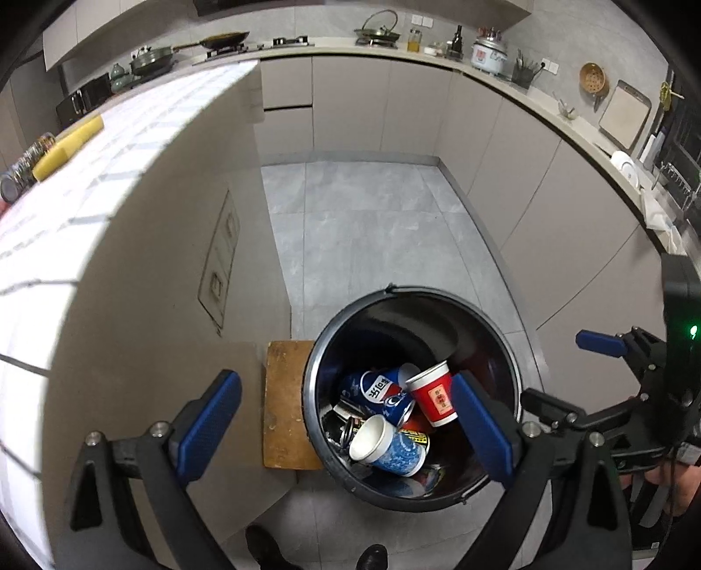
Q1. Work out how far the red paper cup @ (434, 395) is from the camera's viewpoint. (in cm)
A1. 33.3 centimetres.

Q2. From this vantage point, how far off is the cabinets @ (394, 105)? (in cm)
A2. 128.3 centimetres.

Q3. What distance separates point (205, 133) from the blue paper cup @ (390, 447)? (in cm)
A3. 40.0 centimetres.

